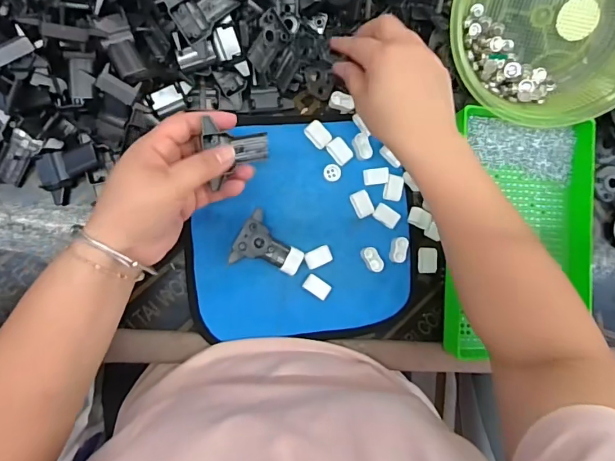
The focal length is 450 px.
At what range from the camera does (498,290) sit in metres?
0.35

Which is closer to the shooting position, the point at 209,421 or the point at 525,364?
the point at 209,421

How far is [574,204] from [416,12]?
0.847ft

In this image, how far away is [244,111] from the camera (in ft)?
1.41

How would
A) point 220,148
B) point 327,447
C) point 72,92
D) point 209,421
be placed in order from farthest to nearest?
point 72,92 > point 220,148 > point 209,421 > point 327,447

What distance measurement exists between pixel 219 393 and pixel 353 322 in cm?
15.7

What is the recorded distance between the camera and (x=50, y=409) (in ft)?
1.00

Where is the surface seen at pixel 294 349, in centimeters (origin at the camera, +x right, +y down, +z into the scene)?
(-1.2, 11.0, 41.4)

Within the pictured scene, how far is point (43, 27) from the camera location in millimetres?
334

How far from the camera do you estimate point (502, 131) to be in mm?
461

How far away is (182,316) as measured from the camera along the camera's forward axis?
1.392ft

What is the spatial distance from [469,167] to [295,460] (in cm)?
24.2

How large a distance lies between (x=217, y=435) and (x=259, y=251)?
0.573ft

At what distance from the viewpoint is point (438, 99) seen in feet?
1.15

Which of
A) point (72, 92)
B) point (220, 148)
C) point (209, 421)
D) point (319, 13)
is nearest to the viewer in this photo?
point (209, 421)

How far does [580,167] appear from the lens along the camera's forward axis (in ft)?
1.53

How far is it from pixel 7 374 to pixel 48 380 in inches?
0.93

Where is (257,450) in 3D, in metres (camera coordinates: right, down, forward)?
(-0.030, 0.131, 0.268)

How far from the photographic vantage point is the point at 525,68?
1.514 feet

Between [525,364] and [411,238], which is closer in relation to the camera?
[525,364]

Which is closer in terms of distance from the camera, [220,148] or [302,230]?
[220,148]

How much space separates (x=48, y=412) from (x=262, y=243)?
0.21 m

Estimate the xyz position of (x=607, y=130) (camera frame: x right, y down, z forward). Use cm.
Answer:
(32.9, -10.9, 49.4)
